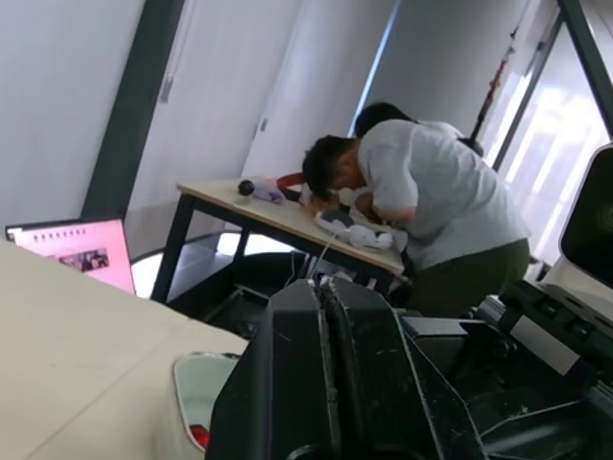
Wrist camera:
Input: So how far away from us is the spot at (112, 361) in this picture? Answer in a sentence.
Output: The spot at (112, 361) is at a depth of 49.6 cm.
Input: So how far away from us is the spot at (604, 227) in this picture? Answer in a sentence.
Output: The spot at (604, 227) is at a depth of 14.4 cm.
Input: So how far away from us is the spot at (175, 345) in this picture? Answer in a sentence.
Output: The spot at (175, 345) is at a depth of 58.1 cm.
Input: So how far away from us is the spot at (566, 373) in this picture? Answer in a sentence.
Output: The spot at (566, 373) is at a depth of 13.5 cm.
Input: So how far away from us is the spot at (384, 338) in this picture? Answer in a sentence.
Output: The spot at (384, 338) is at a depth of 7.2 cm.
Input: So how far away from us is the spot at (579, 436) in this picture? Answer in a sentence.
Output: The spot at (579, 436) is at a depth of 12.5 cm.
